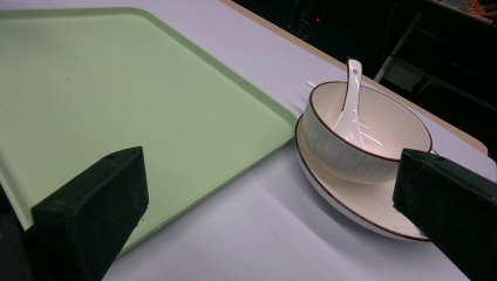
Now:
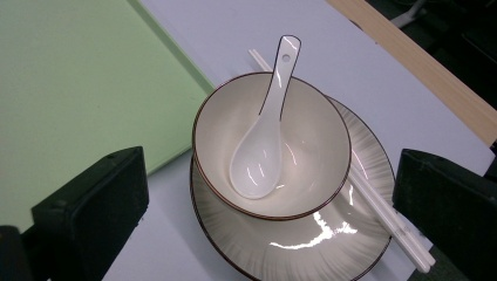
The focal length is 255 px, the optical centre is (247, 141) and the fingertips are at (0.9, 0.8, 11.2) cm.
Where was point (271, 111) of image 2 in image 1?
[351, 108]
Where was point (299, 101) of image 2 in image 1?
[367, 103]
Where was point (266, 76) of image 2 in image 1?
[342, 85]
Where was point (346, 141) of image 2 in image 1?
[420, 125]
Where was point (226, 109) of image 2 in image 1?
[319, 106]
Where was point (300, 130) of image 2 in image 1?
[372, 124]
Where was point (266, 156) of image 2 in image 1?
[353, 137]
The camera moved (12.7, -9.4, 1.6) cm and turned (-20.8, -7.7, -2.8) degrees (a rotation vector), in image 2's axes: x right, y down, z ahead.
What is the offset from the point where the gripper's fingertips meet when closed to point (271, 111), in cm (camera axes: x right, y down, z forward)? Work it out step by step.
In image 1: (351, 108)
Lens distortion: small
With the camera's turn undone = (351, 108) rotated by (20.8, 7.7, 2.8) degrees = (415, 5)
Parallax in x = 415 - 271 = 144 px
Pixels from centre = 415 - 247 = 168 px
Depth = (focal length · move right - pixels from centre · move ahead) / parallax = (255 · 12.7 - 168 · 1.6) / 144 = (3238.5 - 268.8) / 144 = 2969.7 / 144 = 20.6 cm
Right of the camera = (x - centre x) · depth / focal length = (271 - 247) · 20.6 / 255 = 1.9 cm
Down from the camera = (y - centre y) · depth / focal length = (111 - 141) · 20.6 / 255 = -2.4 cm
Offset = (right, down, depth) - fingertips = (1.9, -2.4, 20.6) - (0.9, 0.8, 11.2) = (1.0, -3.2, 9.4) cm
Between the fingers? no
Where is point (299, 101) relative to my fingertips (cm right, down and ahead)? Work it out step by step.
In image 1: (367, 103)
Lens distortion: small
With the camera's turn undone = (367, 103) rotated by (20.8, 7.7, 2.8) degrees = (438, -2)
Parallax in x = 438 - 299 = 139 px
Pixels from centre = 438 - 247 = 191 px
Depth = (focal length · move right - pixels from centre · move ahead) / parallax = (255 · 12.7 - 191 · 1.6) / 139 = (3238.5 - 305.6) / 139 = 2932.9 / 139 = 21.1 cm
Right of the camera = (x - centre x) · depth / focal length = (299 - 247) · 21.1 / 255 = 4.3 cm
Down from the camera = (y - centre y) · depth / focal length = (101 - 141) · 21.1 / 255 = -3.3 cm
Offset = (right, down, depth) - fingertips = (4.3, -3.3, 21.1) - (0.9, 0.8, 11.2) = (3.4, -4.1, 9.9) cm
Between the fingers? no
